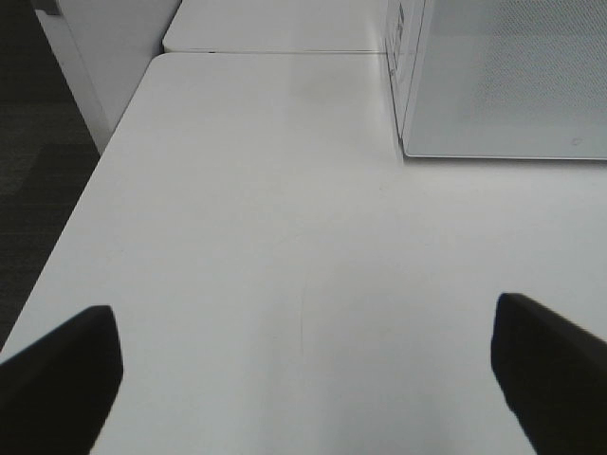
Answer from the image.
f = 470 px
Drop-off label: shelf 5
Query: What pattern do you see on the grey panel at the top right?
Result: It has a fine, mesh-like pattern.
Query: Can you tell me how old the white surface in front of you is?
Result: I can't tell its age.
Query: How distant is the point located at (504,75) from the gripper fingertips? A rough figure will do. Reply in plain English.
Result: The point located at (504,75) is located 41 centimetres from the end effector's fingertips.
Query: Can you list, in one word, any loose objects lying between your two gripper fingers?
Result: None
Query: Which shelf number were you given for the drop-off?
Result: Shelf 5
